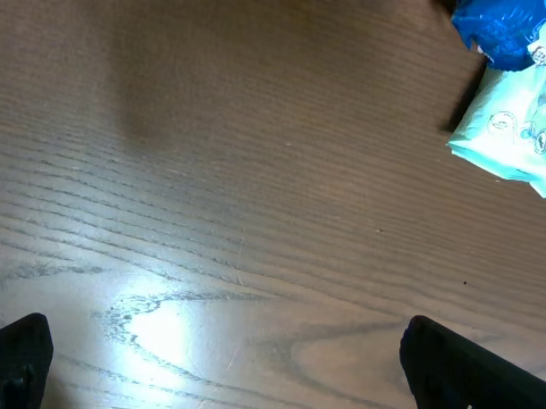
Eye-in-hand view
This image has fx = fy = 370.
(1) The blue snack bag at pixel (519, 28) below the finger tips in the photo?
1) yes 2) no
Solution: 2)
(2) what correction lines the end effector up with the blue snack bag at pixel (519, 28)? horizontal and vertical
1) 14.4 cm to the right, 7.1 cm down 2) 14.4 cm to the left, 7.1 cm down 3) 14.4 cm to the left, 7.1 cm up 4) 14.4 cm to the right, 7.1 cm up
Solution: 4)
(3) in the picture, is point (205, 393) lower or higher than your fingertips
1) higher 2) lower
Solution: 2)
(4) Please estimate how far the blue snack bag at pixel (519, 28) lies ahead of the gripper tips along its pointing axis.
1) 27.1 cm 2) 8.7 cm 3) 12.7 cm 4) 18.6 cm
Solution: 3)
